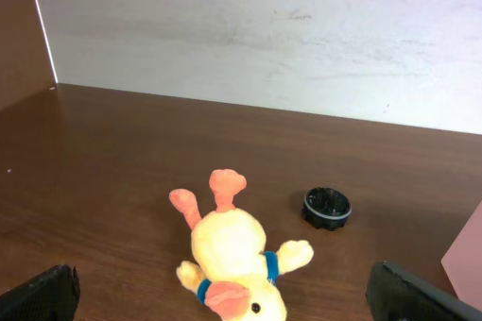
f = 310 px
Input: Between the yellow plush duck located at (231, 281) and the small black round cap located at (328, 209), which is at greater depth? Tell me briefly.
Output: It would be the small black round cap.
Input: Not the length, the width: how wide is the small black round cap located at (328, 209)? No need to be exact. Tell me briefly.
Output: I'd put it at 2 inches.
